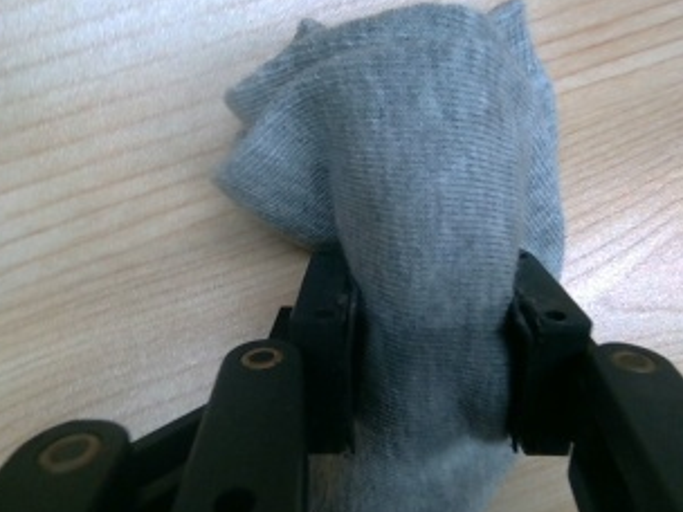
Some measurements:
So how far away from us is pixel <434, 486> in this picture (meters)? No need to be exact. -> 0.09 m.
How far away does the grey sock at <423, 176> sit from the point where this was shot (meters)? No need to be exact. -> 0.08 m.
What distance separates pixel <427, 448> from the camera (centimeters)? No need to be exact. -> 8 cm.
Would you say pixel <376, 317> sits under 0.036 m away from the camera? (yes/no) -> No.
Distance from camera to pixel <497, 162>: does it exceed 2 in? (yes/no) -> Yes.
